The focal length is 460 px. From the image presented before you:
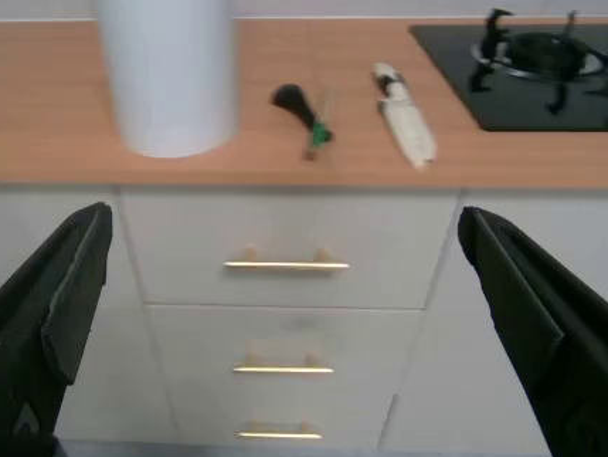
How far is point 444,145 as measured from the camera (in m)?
0.552

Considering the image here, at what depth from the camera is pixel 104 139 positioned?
20.23 inches

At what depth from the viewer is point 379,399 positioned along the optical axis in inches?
31.98

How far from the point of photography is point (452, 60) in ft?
2.412

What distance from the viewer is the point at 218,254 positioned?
57.2 cm

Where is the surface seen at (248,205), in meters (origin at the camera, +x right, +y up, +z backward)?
(-0.063, 0.027, -0.523)

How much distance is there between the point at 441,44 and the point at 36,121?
2.053 feet

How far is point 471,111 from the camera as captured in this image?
2.014 ft

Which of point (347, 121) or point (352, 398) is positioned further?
point (352, 398)

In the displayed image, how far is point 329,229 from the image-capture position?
0.555 metres

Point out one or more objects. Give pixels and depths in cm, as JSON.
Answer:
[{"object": "green handle", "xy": [302, 114], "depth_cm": 56.5}, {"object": "white ribbed utensil holder", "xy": [163, 61], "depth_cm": 43.1}, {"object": "black gas hob", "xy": [563, 68], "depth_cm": 70.0}, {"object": "white knife", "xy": [403, 109], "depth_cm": 57.6}]

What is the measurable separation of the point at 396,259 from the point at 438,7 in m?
0.599

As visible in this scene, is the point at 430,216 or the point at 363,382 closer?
the point at 430,216

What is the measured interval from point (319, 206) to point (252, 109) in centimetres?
16.0

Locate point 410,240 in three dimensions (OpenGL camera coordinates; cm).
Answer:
(12.6, -1.4, -57.0)

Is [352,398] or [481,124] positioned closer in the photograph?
[481,124]

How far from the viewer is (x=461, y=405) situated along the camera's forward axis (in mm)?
831
